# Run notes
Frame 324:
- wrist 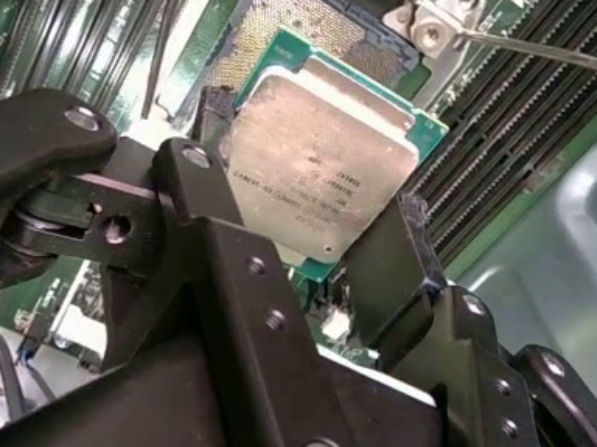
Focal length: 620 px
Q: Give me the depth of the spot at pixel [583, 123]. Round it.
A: 0.19 m
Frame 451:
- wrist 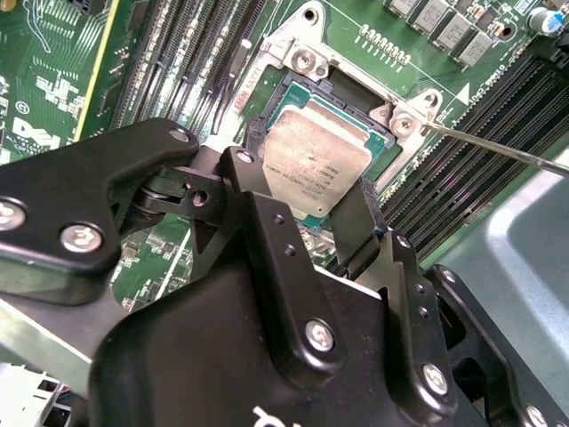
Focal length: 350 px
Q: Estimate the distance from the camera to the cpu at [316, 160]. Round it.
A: 0.14 m
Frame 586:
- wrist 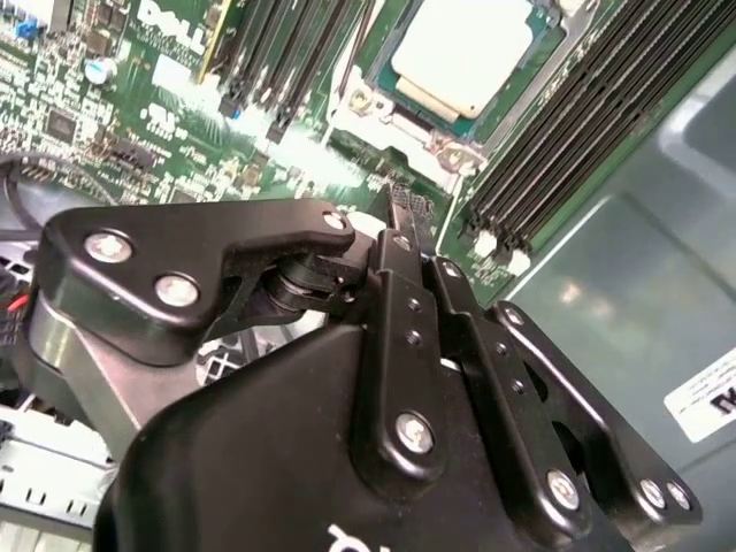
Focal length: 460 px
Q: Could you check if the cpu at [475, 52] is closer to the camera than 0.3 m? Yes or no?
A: yes
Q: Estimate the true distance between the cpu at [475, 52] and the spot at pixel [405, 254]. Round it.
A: 0.09 m
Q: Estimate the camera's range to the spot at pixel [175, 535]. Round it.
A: 0.05 m
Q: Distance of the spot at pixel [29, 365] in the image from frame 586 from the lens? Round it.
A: 0.08 m
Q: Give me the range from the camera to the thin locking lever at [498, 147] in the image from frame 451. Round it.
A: 0.11 m
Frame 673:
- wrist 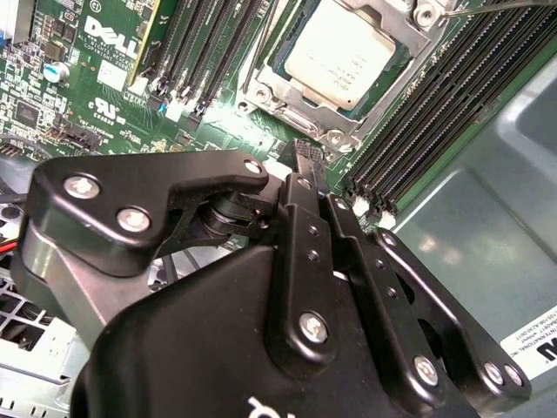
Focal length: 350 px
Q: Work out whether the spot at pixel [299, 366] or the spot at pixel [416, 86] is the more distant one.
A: the spot at pixel [416, 86]
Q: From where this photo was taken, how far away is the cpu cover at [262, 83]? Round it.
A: 0.17 m
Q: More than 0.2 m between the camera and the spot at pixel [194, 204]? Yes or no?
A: no
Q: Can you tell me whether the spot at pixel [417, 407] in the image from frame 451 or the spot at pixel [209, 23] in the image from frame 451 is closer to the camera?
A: the spot at pixel [417, 407] in the image from frame 451
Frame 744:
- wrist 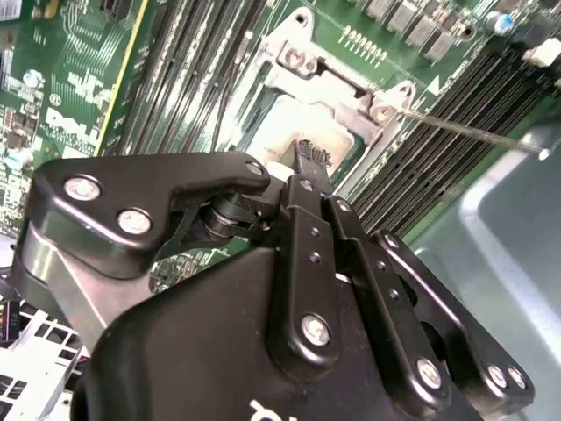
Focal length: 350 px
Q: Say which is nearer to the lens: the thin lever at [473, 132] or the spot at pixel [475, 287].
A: the thin lever at [473, 132]
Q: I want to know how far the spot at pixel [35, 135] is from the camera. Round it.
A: 0.17 m
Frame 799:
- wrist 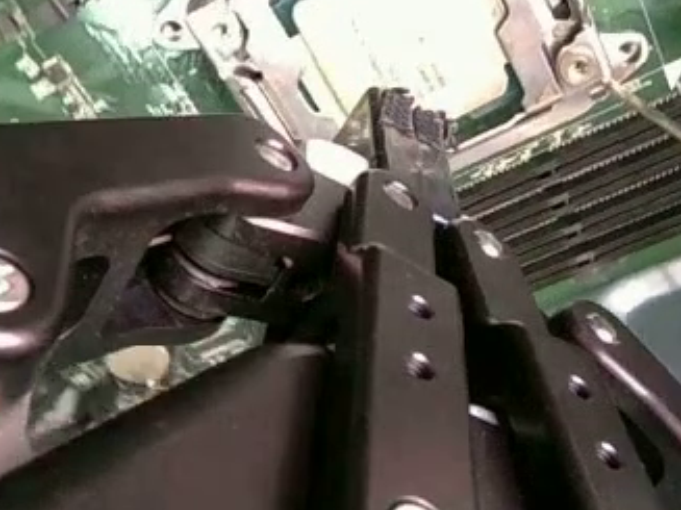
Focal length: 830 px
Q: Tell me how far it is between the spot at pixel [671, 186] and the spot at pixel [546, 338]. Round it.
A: 0.13 m
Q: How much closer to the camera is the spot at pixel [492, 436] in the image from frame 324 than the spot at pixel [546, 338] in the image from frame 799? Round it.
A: 0.02 m
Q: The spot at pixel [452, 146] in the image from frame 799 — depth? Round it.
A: 0.21 m
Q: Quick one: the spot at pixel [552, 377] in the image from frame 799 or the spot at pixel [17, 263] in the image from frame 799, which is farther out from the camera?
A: the spot at pixel [552, 377] in the image from frame 799
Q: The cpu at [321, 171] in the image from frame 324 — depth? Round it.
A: 0.15 m
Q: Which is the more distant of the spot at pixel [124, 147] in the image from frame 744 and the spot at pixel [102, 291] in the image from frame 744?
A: the spot at pixel [124, 147] in the image from frame 744
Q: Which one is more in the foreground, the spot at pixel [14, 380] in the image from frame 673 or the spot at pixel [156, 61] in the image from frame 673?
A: the spot at pixel [156, 61] in the image from frame 673
